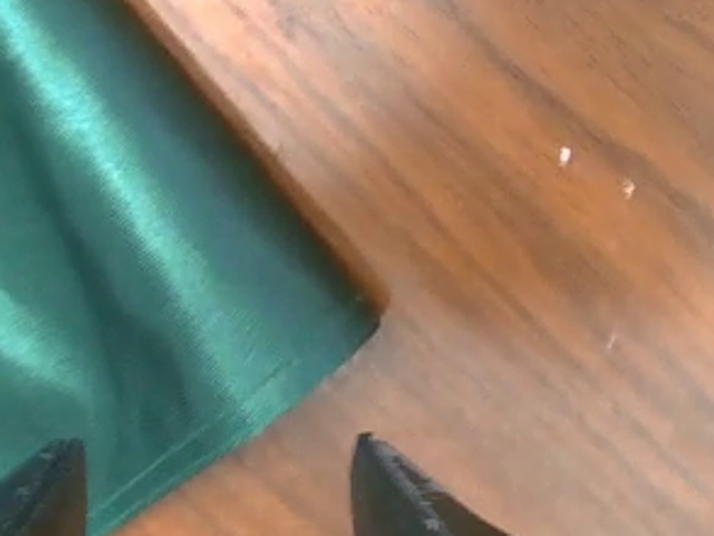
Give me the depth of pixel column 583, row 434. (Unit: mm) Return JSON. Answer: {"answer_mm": 186}
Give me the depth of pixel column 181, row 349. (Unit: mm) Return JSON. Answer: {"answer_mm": 202}
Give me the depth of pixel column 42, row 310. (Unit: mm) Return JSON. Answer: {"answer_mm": 209}
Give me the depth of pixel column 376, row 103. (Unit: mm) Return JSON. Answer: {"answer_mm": 174}
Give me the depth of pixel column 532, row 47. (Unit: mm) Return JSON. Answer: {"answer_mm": 164}
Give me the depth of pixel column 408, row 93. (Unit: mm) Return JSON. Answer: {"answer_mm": 172}
